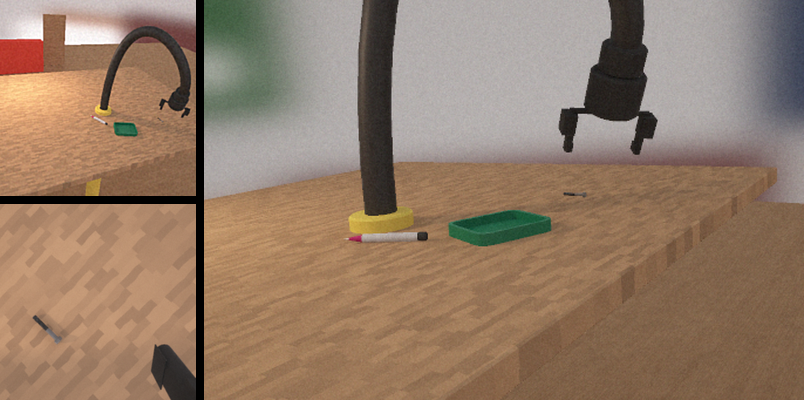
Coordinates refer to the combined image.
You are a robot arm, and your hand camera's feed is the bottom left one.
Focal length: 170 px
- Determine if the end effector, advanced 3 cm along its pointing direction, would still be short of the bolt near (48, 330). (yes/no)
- Yes.
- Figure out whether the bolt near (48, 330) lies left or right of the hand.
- Pretty sure it's left.
